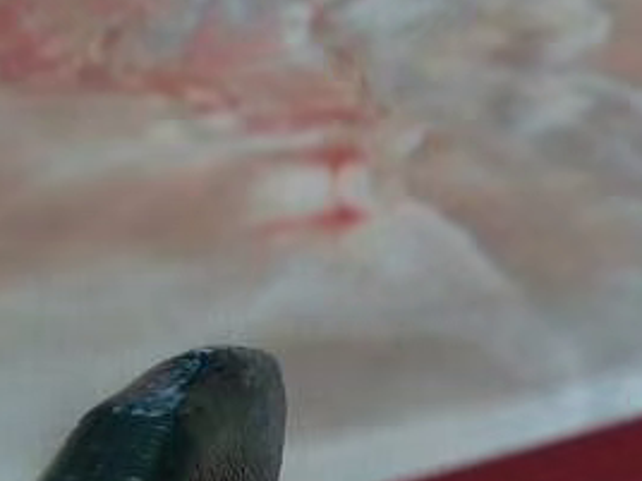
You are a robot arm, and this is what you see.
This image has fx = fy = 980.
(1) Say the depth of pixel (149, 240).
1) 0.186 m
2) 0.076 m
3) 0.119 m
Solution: 1) 0.186 m
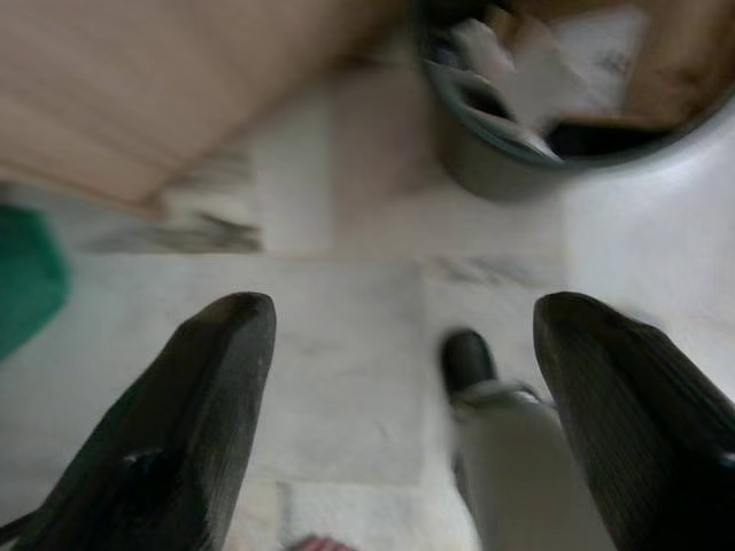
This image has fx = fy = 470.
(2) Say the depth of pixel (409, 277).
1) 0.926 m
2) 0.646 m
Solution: 2) 0.646 m
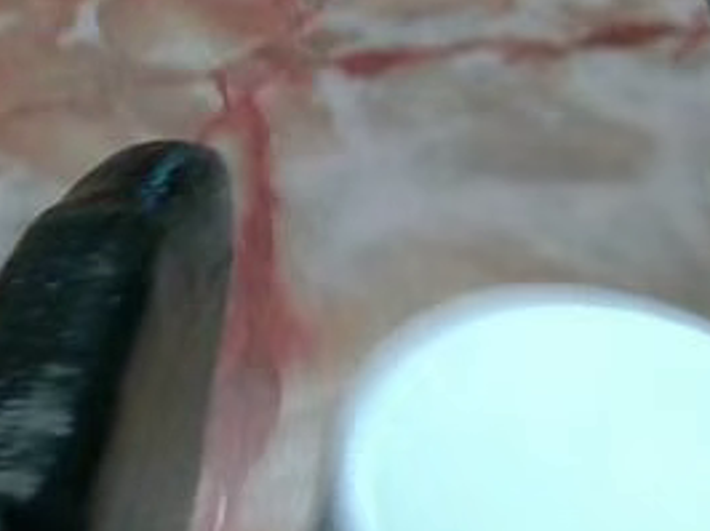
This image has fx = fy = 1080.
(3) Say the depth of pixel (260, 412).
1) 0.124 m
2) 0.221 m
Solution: 2) 0.221 m
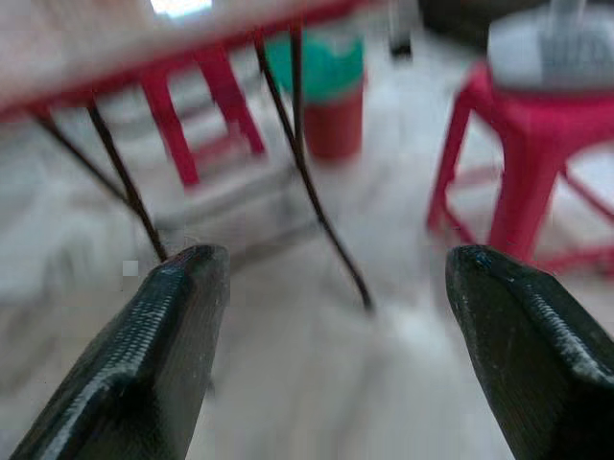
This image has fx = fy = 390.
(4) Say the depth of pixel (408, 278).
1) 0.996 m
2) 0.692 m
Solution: 1) 0.996 m
